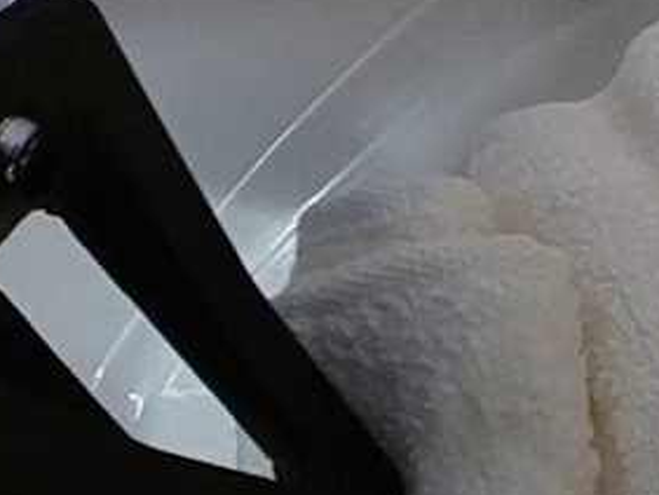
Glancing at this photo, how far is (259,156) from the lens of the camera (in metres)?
0.20

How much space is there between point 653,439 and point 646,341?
12mm

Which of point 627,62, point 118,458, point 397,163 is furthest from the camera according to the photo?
point 397,163

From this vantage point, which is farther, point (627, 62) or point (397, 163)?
point (397, 163)

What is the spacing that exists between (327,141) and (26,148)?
0.365 ft

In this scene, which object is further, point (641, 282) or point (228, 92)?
point (228, 92)

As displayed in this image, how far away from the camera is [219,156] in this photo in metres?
0.20

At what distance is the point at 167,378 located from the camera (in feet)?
0.71

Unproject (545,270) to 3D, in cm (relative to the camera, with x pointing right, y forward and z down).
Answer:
(2.5, 9.3, 0.3)

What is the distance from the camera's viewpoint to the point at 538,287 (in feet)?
0.30

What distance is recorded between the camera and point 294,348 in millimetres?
95

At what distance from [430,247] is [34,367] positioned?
2.86 inches

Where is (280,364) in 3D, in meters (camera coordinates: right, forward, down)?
(-0.006, 0.093, 0.014)

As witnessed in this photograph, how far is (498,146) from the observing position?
121 millimetres

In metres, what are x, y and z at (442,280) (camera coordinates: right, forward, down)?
(0.013, 0.091, 0.004)

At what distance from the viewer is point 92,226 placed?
3.74 inches

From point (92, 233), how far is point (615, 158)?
0.07 m

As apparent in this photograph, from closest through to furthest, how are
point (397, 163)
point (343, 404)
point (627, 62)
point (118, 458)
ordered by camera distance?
point (118, 458) < point (343, 404) < point (627, 62) < point (397, 163)

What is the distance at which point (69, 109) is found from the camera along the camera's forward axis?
88 mm

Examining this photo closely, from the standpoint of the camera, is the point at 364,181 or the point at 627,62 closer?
the point at 627,62

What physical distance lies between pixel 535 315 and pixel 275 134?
120mm

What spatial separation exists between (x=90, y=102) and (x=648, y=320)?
0.07 m

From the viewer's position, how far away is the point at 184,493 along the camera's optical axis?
77 millimetres
